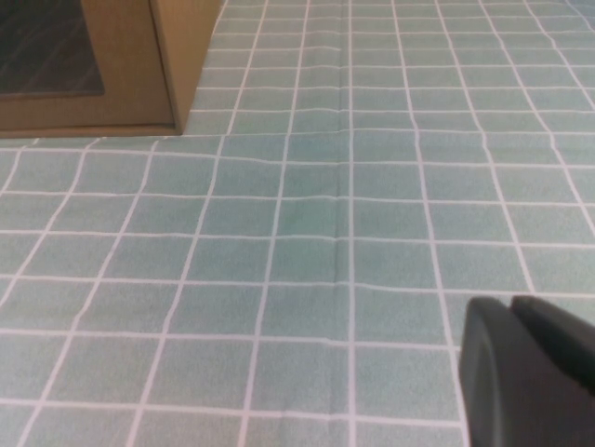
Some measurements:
Query: Estimate the camera's range to the green white-checked cloth at 307,242.
Result: It's roughly 32.7cm from the lens.
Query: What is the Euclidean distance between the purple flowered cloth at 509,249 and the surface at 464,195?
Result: I don't see the purple flowered cloth anywhere in the frame.
